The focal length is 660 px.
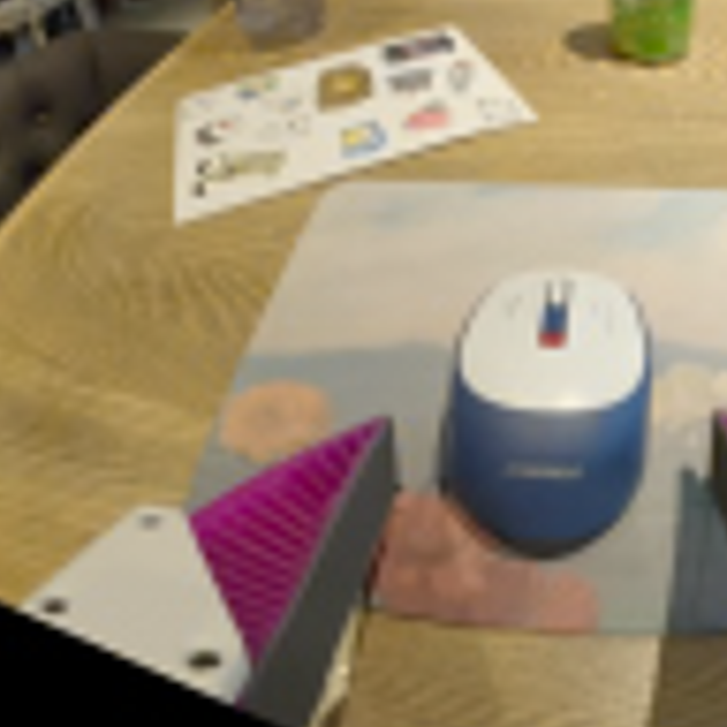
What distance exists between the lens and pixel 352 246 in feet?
1.04

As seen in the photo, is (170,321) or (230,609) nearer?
(230,609)

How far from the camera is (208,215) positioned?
35.8 centimetres

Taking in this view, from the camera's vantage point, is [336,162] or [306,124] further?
[306,124]

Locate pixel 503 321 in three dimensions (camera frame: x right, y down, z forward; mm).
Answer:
(47, -14, 222)

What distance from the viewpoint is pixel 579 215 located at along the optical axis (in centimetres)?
29.6

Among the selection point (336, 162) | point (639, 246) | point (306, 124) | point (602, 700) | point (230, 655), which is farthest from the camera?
point (306, 124)

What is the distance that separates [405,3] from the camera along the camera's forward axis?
0.50 meters

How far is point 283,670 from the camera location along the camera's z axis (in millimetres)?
91

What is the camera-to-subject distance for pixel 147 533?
0.11 meters

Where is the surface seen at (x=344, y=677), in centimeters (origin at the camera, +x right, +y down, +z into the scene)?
(-1.3, 10.2, 19.4)

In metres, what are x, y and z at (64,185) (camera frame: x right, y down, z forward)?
(-0.213, -0.104, 0.416)

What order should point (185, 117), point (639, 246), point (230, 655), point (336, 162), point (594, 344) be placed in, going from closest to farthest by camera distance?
point (230, 655) < point (594, 344) < point (639, 246) < point (336, 162) < point (185, 117)

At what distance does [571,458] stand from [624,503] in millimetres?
30

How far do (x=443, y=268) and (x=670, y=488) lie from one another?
141 mm

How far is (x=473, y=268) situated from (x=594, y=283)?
0.235 feet

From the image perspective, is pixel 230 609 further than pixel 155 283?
No

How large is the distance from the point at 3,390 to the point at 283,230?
0.18 meters

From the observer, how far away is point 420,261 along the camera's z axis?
0.988ft

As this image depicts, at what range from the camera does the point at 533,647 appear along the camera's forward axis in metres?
0.19

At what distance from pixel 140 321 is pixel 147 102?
242 mm

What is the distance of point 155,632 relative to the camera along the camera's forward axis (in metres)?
0.09

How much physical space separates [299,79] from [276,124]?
0.06m
